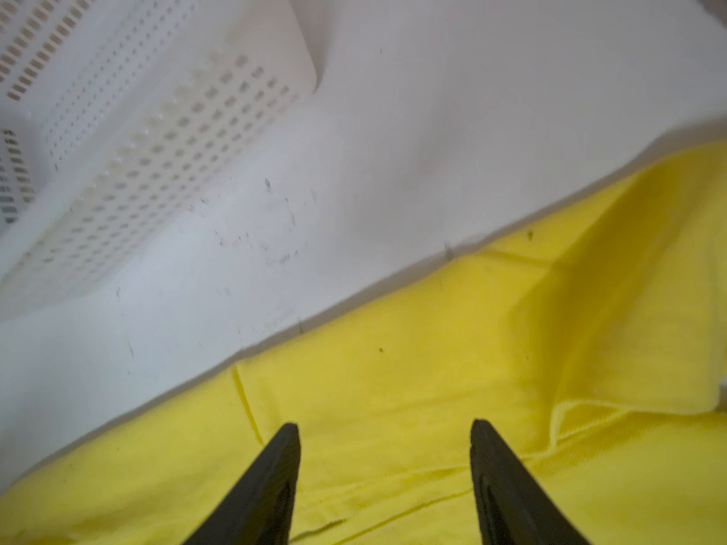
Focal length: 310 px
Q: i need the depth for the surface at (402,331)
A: 19.0 centimeters.
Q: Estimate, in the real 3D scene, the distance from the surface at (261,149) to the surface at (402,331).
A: 16.6 centimeters.
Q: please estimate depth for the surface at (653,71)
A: 15.0 centimeters.
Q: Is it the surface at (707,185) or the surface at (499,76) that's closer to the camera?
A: The surface at (707,185).
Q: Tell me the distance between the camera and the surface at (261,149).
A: 23.6 centimeters.
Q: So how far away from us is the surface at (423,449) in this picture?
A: 18.5 centimeters.
